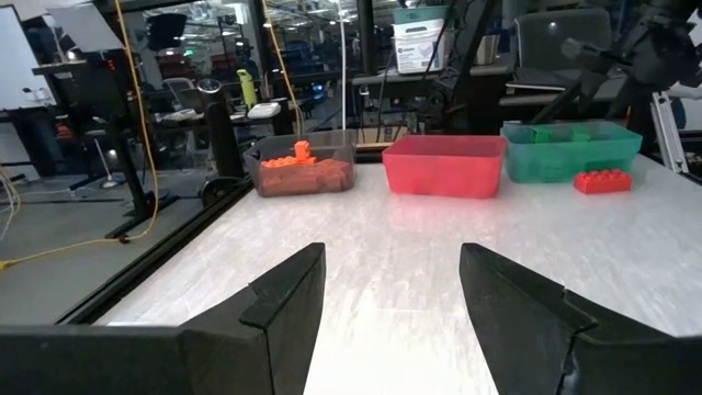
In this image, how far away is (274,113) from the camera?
78.89 inches

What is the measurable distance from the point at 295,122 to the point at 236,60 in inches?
48.52

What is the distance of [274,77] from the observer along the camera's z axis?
249.3 cm

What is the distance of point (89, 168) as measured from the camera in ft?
11.615

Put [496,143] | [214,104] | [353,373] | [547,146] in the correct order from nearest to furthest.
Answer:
[353,373] → [547,146] → [496,143] → [214,104]

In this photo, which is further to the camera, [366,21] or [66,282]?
[66,282]

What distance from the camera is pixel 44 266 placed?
221.0cm

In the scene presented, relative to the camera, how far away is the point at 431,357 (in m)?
0.285

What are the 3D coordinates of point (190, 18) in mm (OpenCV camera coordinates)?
(-1369, -1534, 2947)

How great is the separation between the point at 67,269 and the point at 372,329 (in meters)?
2.560

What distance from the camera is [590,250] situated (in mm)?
387

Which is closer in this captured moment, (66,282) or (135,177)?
(66,282)

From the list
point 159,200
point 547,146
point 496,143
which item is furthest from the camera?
point 159,200

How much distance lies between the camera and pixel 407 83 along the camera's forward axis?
1.001 metres

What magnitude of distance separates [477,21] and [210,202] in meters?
0.568

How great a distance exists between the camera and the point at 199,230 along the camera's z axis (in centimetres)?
54.3

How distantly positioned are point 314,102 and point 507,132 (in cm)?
291.5

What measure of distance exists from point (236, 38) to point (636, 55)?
3.125 metres

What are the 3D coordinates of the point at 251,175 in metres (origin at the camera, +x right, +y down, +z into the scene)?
(-0.186, -0.048, 0.646)

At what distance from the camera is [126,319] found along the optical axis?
0.370 metres

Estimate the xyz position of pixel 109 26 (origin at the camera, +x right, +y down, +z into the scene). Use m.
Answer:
(-1.493, -1.065, 2.143)

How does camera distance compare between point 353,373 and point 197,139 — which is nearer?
point 353,373

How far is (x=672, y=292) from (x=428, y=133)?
48.2 centimetres
